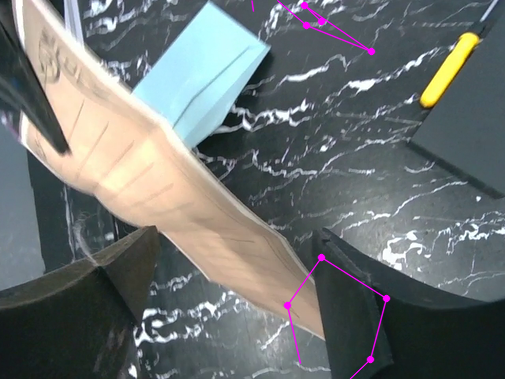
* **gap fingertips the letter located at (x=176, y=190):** 3.3 centimetres.
